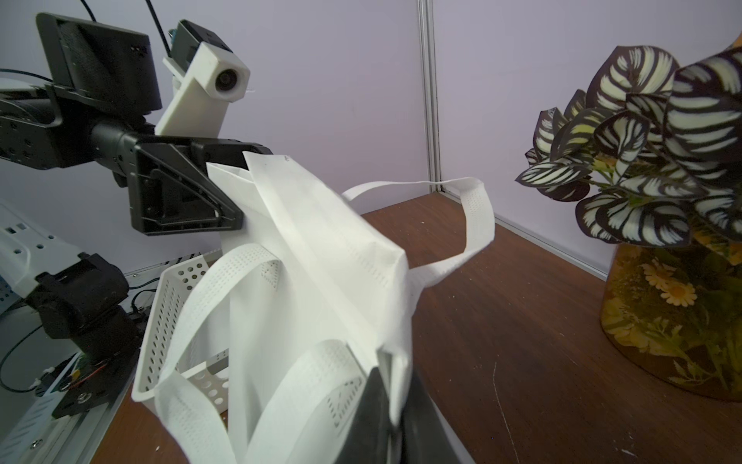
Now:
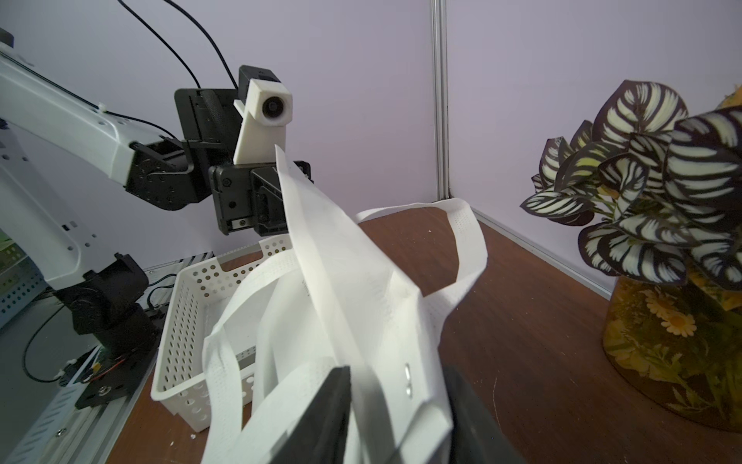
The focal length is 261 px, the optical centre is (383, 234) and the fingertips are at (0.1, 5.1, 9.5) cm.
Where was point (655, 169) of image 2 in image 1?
[653, 130]
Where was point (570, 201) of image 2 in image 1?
[567, 170]
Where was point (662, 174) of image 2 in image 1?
[662, 134]
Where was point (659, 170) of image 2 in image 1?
[658, 131]
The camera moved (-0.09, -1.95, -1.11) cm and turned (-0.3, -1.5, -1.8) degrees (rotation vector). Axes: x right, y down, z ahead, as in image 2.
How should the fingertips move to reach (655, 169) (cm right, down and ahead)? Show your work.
Match in image 1: (653, 130)
Lens distortion: small, but non-square pixels can throw off triangulation
Depth ~ 17.5 cm
Right of the camera ~ 18.3 cm
Down from the camera ~ -4.1 cm
Offset = (right, down, depth) - fingertips = (18.3, -4.1, 17.5) - (0.1, 5.1, 9.5) = (18.2, -9.2, 8.0) cm
Would closing now pinch that exact spot? no
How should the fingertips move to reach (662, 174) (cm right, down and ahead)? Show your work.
Match in image 1: (662, 134)
Lens distortion: small
Without the rotation = (662, 134) rotated by (0.3, 1.5, 1.8) degrees = (681, 139)
Shift in y = 139 - 174 = -35 px
Pixels from centre = 139 - 234 = -95 px
Depth = (focal length * move down - pixels from centre * move ahead) / shift = (261 * (-1.95) - (-95) * (-1.11)) / (-35) = (-508.95 - 105.45) / (-35) = -614.4 / (-35) = 17.6 cm
Right of the camera ~ 18.9 cm
Down from the camera ~ -3.7 cm
Offset = (right, down, depth) - fingertips = (18.9, -3.7, 17.6) - (0.1, 5.1, 9.5) = (18.8, -8.8, 8.1) cm
Would closing now pinch that exact spot? no
